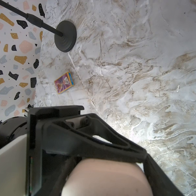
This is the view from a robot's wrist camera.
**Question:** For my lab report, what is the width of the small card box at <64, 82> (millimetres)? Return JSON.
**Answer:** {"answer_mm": 64}

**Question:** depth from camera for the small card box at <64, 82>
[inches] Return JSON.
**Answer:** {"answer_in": 18.2}

